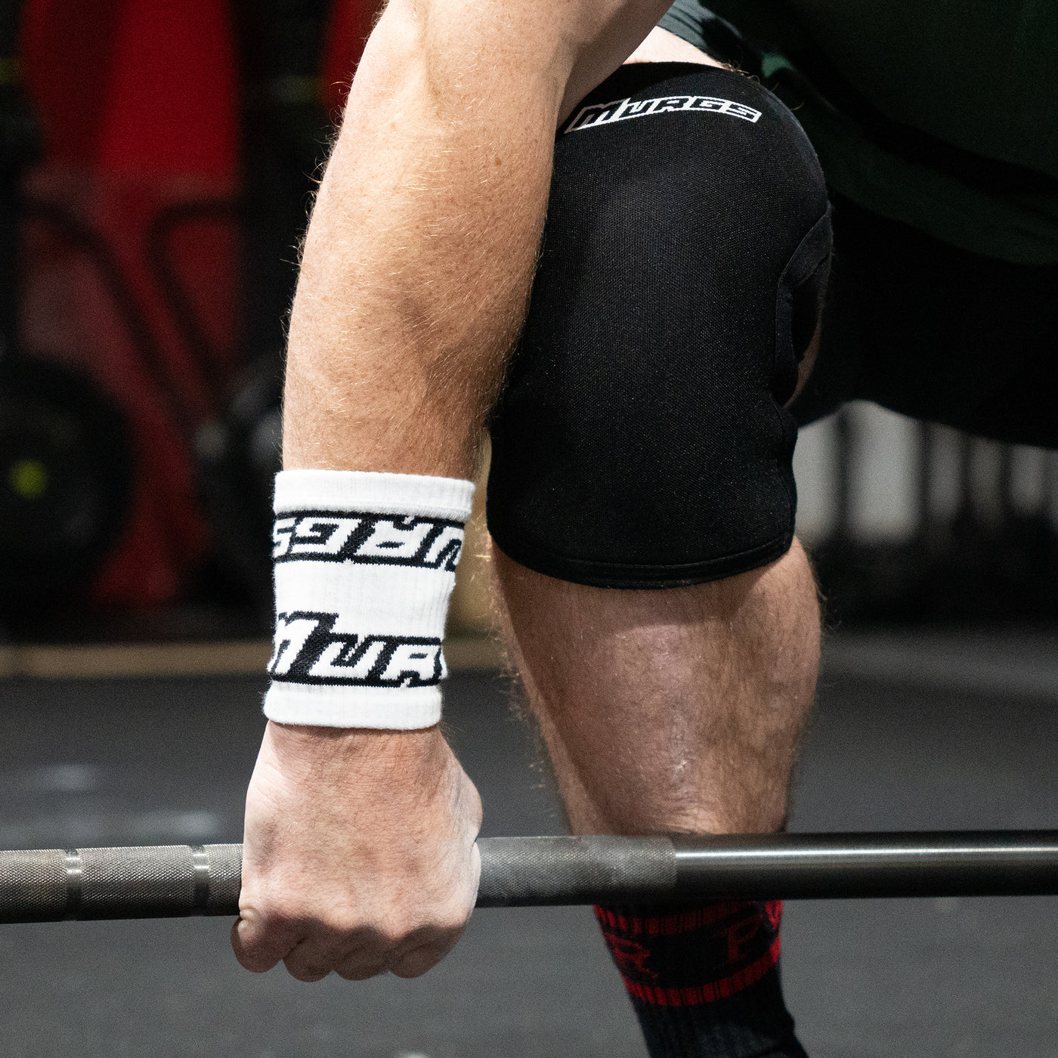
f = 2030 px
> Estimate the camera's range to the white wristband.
~0.843 m
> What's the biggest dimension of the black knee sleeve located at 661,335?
~0.236 m
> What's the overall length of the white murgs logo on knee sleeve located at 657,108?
~0.086 m
